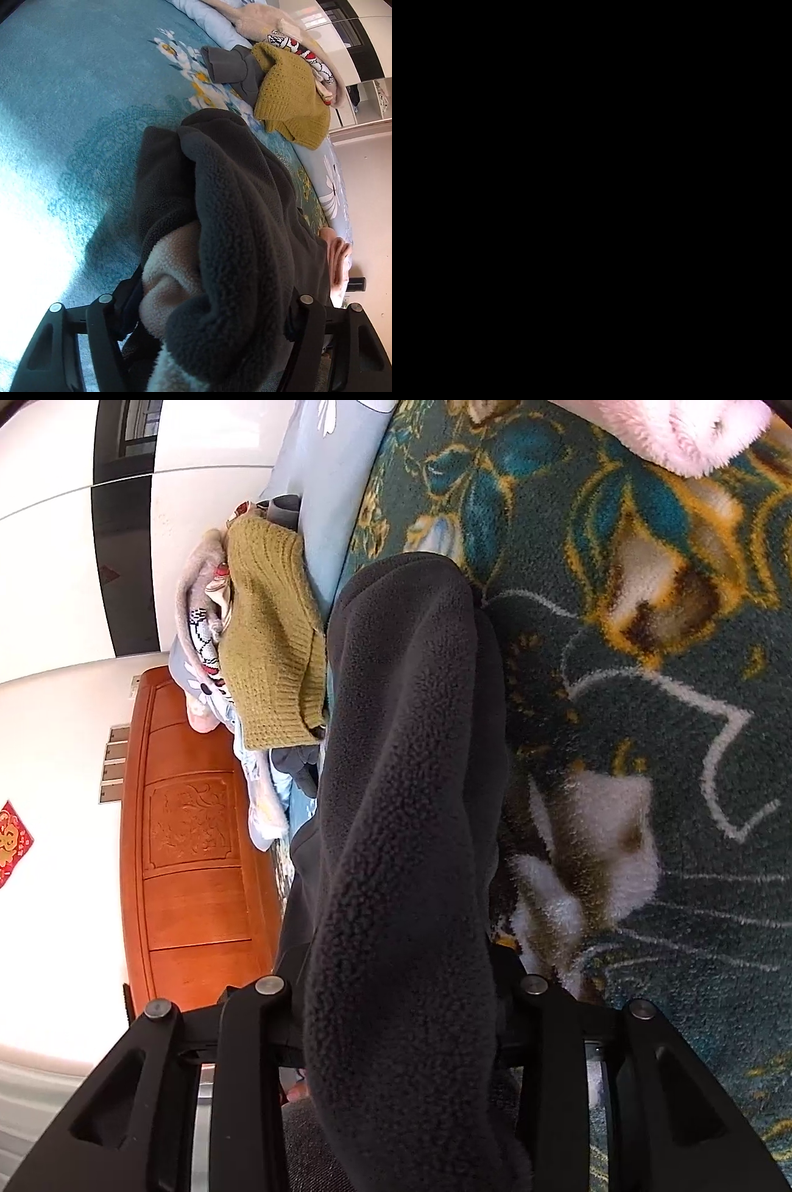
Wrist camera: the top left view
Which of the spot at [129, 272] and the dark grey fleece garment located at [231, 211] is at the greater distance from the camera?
the spot at [129, 272]
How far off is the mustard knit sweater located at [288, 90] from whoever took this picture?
25.8 centimeters
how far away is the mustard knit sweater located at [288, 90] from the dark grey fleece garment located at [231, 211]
30.6 centimeters
